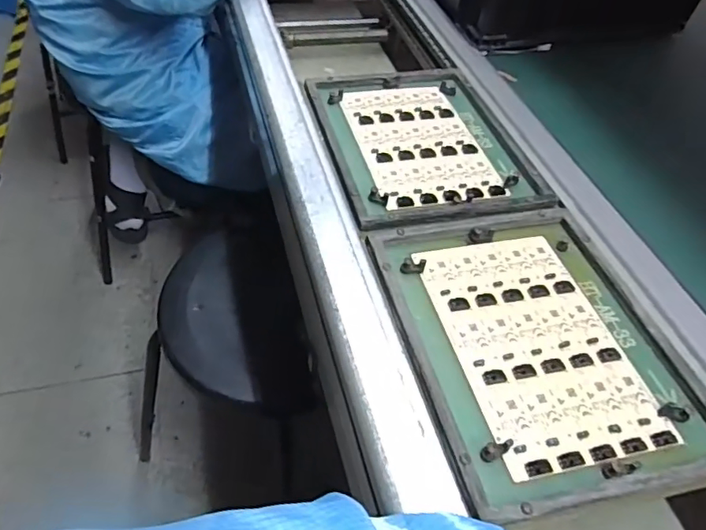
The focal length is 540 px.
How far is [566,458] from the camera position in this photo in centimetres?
38.2

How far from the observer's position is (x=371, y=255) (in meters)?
0.464

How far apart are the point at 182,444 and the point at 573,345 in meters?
0.866

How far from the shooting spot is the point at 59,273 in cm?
127.8

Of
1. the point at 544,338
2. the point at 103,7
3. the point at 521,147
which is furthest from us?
the point at 103,7

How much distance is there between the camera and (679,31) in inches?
29.76

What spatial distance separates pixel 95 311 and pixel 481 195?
1.009 metres

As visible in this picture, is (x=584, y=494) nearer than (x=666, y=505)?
Yes

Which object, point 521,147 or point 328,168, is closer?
point 328,168

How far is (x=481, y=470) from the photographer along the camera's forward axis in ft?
1.210

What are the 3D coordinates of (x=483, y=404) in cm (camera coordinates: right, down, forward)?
(9.1, 9.8, 40.1)

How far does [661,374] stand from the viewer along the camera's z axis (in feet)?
1.416

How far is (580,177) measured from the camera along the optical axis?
0.565 m

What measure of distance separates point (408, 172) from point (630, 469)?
0.309 meters

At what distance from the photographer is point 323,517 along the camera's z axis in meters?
0.294

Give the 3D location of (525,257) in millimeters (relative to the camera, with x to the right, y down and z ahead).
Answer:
(151, -8, 494)

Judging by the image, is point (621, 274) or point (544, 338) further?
point (621, 274)

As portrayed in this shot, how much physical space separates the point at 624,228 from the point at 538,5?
1.058 feet

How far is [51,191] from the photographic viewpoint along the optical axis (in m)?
1.396

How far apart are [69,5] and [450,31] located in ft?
1.991

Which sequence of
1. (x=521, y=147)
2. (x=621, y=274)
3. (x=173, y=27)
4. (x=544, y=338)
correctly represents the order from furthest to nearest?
(x=173, y=27), (x=521, y=147), (x=621, y=274), (x=544, y=338)

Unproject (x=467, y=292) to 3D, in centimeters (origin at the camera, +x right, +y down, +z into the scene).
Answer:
(9.3, 2.1, 45.9)

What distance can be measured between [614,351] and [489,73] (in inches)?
15.14
